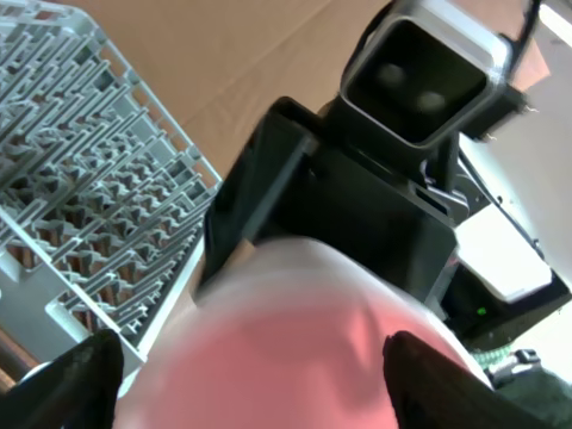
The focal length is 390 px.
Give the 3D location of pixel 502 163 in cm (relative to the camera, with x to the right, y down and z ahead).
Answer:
(198.3, -46.7, 370.5)

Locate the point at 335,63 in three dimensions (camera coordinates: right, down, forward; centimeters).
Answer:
(10.9, -33.9, 87.9)

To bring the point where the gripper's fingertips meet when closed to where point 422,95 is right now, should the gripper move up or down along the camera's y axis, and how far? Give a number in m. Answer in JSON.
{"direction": "up", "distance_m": 0.078}

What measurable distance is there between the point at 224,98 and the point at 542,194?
3834 millimetres

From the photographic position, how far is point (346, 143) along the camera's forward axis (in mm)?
175

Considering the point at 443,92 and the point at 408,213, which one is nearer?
the point at 443,92

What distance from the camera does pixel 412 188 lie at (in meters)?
0.176

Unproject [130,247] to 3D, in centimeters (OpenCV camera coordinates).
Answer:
(-22.9, 4.8, 55.3)

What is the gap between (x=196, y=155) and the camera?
0.795 meters

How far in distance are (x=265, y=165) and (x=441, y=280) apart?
86 millimetres

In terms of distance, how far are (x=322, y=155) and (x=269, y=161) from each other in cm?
2.9

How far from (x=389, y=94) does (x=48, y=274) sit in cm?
34.8

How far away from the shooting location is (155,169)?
735 mm

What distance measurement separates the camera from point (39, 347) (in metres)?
0.378

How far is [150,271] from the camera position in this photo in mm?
576

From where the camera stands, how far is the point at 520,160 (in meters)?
3.687

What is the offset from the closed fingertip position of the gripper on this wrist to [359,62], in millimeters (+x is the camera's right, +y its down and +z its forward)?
(35, -91, 53)

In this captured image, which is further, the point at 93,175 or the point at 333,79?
the point at 333,79

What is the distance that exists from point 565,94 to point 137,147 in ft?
12.890

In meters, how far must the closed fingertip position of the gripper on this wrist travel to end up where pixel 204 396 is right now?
0.020

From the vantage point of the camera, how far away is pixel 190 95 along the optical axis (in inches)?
36.15

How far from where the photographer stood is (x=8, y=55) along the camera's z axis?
553mm

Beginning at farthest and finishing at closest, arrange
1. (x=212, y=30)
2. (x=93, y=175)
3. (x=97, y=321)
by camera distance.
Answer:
(x=212, y=30)
(x=93, y=175)
(x=97, y=321)

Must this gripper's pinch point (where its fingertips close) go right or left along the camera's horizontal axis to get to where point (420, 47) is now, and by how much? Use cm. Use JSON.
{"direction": "right", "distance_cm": 5.3}

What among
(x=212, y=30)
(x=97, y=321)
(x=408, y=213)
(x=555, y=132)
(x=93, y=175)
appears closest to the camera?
(x=408, y=213)

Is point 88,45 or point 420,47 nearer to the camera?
point 420,47

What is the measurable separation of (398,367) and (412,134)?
10.0 cm
